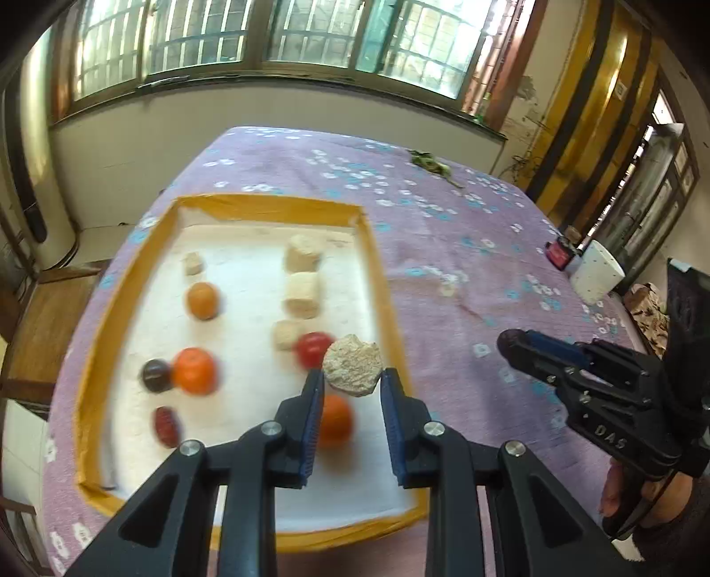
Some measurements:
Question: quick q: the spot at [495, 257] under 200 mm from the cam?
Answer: no

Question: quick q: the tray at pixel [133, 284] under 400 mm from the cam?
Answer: yes

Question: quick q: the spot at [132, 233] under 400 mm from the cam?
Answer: yes

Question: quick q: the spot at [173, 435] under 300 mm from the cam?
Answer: yes

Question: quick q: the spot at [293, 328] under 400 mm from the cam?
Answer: yes

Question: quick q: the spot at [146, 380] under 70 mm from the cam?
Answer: no

